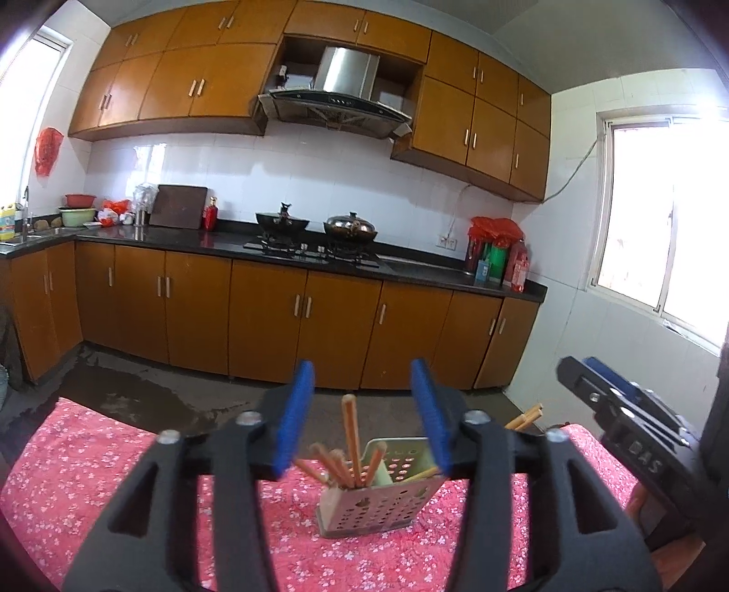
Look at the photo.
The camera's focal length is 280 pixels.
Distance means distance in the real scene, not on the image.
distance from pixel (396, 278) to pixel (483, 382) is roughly 1.0 m
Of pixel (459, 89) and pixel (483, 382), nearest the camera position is pixel (459, 89).
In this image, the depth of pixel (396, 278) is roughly 1.4 m.
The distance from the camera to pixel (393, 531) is 0.3 m.
